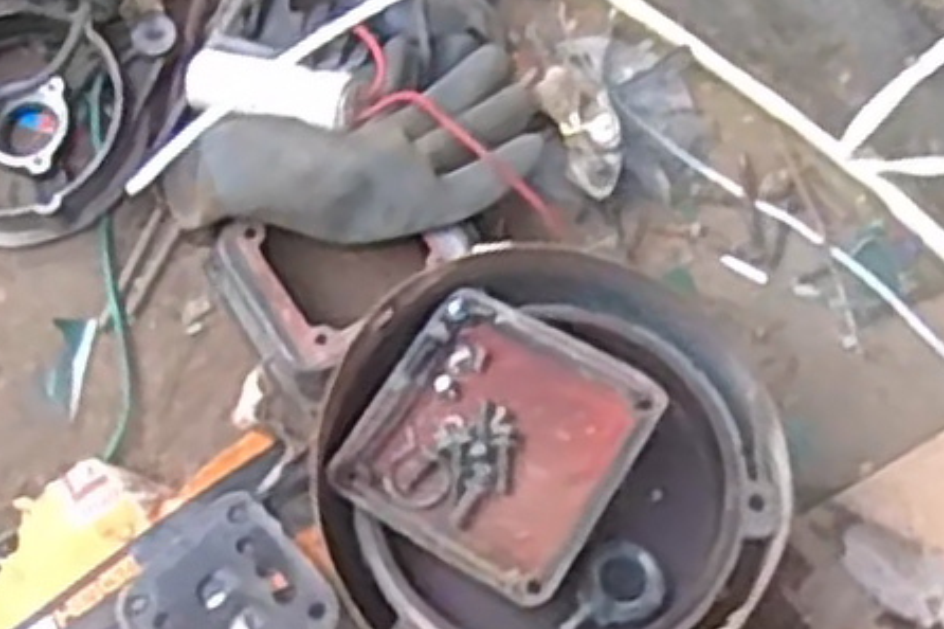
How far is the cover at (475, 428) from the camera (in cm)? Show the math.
Edges: (562, 330), (427, 552)
True span ≈ 11.2 cm
Apparent span = √((562 − 427)² + (552 − 330)²) = 260 px
Focal length ≈ 1450 px
Distance from the camera = focal length × true span / apparent span = 1450 × 11.2 / 260 = 62.5 cm
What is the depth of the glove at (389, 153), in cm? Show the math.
Edges: (171, 212), (539, 108)
True span ≈ 19.0 cm
Apparent span = √((539 − 171)² + (212 − 108)²) = 382 px
Distance from the camera = focal length × true span / apparent span = 1450 × 19.0 / 382 = 72.1 cm
